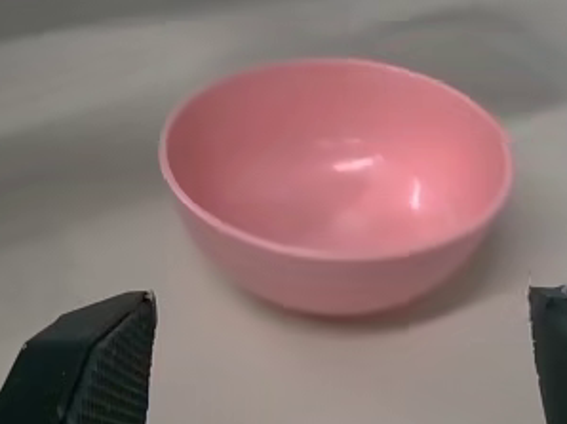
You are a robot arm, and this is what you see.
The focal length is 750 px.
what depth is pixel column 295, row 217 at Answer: 32 centimeters
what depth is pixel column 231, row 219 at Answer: 31 centimeters
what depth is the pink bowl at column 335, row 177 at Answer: 34 centimeters
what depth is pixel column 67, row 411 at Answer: 7 centimeters
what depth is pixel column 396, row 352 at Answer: 27 centimeters
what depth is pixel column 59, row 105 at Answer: 39 centimeters
